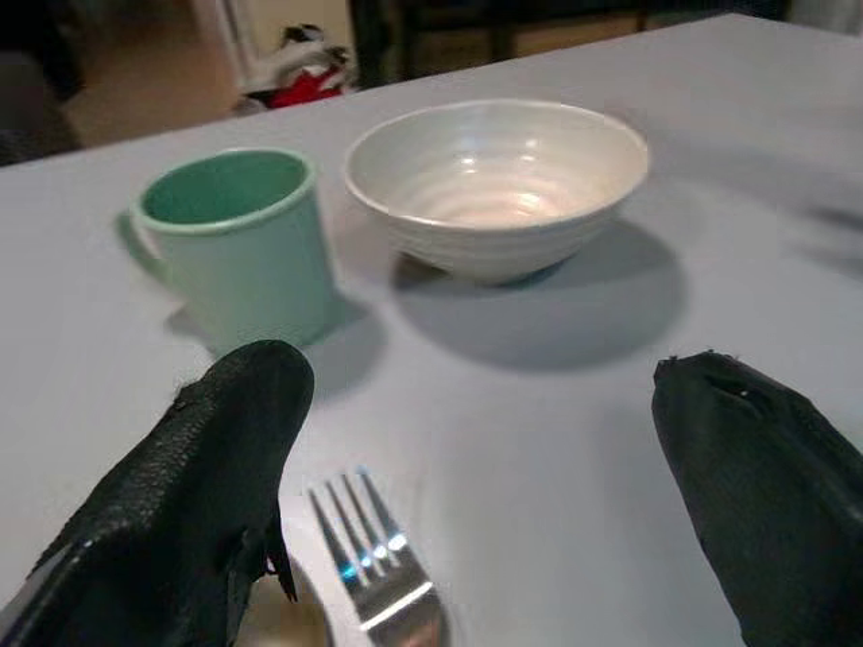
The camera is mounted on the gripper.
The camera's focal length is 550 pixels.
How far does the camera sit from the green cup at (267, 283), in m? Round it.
0.25 m
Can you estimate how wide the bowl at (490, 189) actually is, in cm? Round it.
14 cm
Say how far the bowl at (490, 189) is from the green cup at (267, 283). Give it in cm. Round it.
17 cm
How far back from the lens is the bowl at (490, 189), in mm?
360 mm
